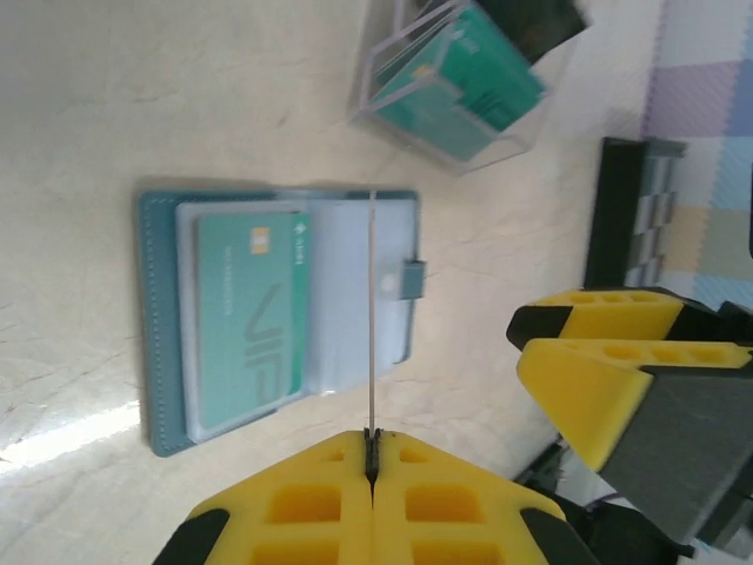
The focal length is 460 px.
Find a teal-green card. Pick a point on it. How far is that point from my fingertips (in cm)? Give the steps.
Where the fingertips would meet: pixel (373, 458), depth ≈ 9.3 cm
Teal-green card: pixel (252, 265), depth ≈ 18.8 cm
Ahead = object depth - fingertip depth = 18.8 - 9.3 = 9.5 cm
Right of the fingertips ≈ -4.8 cm
Down from the fingertips ≈ -4.3 cm
Total distance = √(ahead² + right² + down²) = √(9.5² + (-4.8)² + (-4.3)²) = 11.5 cm
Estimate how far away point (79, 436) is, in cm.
16.3
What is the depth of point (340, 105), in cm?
21.9
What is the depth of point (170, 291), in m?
0.168
